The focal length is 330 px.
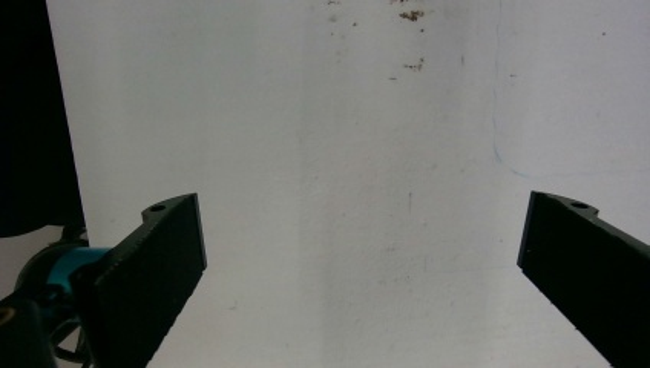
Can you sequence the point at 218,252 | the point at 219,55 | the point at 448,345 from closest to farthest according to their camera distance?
the point at 219,55
the point at 218,252
the point at 448,345

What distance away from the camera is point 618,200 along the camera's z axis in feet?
0.854

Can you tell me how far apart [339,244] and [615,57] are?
243mm

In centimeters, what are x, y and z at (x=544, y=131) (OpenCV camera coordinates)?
(16.5, -4.0, 24.7)

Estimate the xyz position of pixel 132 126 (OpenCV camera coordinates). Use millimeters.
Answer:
(-133, -40, 230)

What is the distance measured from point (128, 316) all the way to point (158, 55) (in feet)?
0.680

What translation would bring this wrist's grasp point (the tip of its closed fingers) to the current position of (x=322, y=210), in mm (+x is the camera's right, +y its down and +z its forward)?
(-10, 11, 136)

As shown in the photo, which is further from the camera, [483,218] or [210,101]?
[483,218]

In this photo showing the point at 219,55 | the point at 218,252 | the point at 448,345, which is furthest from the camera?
the point at 448,345

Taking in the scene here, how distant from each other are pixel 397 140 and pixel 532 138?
103 mm

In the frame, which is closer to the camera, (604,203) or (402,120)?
(402,120)

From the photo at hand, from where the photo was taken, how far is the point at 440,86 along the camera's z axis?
0.237 meters

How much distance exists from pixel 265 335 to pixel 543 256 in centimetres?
22.7

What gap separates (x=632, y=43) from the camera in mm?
239

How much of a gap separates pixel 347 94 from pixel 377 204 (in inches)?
3.29

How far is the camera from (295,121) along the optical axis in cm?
23.5

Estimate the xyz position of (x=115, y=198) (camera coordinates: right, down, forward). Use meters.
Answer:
(-0.150, 0.010, 0.238)

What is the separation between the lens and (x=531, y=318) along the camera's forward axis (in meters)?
0.275

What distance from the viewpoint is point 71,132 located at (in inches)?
8.99

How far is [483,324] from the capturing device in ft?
0.897

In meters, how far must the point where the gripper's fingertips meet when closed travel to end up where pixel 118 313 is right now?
0.071

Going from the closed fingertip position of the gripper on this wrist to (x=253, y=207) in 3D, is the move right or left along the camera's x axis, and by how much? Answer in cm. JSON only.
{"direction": "left", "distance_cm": 6.0}

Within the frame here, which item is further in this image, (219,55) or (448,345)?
(448,345)

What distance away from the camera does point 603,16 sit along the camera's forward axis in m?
0.235

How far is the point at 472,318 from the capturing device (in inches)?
10.70

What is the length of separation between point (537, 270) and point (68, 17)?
0.952ft

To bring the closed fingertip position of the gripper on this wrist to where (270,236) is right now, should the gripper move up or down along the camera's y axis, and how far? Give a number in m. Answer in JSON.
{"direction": "down", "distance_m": 0.031}
